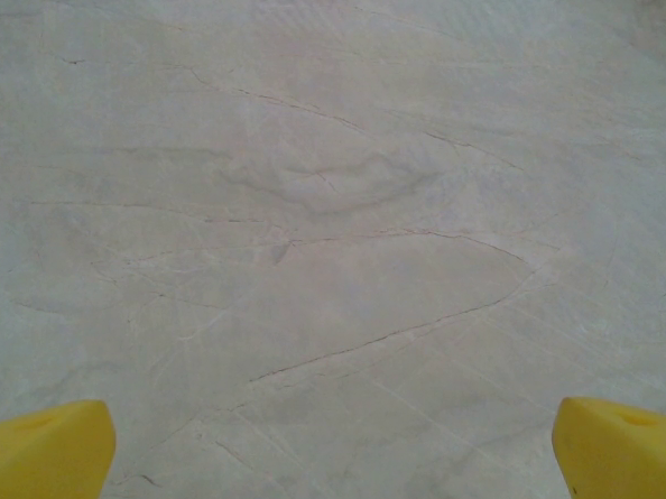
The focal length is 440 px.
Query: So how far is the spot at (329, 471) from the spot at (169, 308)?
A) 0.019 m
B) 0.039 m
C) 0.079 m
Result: C
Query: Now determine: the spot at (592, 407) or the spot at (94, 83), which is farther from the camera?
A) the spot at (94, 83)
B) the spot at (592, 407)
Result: A
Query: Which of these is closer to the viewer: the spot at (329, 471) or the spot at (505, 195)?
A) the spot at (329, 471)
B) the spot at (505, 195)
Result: A
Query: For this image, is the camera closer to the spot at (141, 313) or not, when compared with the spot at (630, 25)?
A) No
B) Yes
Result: B
